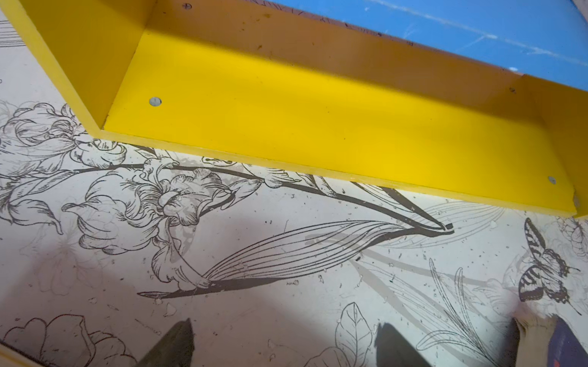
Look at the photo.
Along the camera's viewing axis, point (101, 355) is 15 cm out.
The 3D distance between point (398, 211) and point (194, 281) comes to 19 cm.
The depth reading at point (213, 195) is 21 cm.
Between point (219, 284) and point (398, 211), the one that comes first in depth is point (219, 284).
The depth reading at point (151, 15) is 26 cm.
